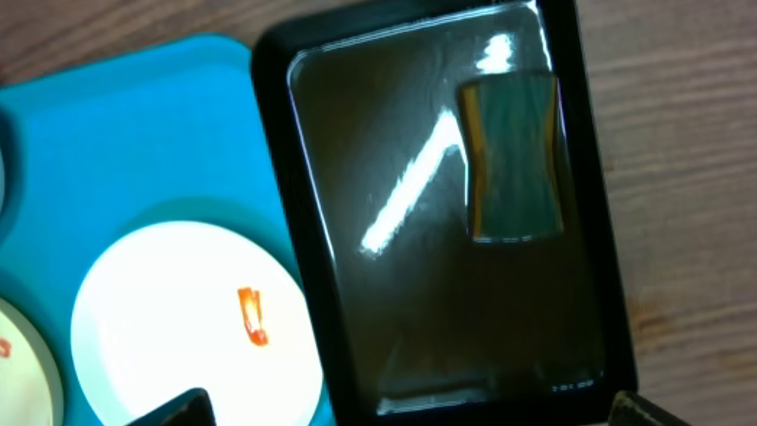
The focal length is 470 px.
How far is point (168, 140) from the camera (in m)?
0.33
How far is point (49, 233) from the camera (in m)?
0.35
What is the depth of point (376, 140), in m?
0.31
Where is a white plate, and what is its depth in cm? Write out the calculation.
Pixel: (161, 338)
Endpoints: (81, 290), (319, 399)
Span in pixels = sqrt((319 - 81)^2 + (399 - 290)^2) = 262 px
True span: about 18.9 cm
Depth = focal length * true span / span in pixels = 470 * 18.9 / 262 = 33.9 cm
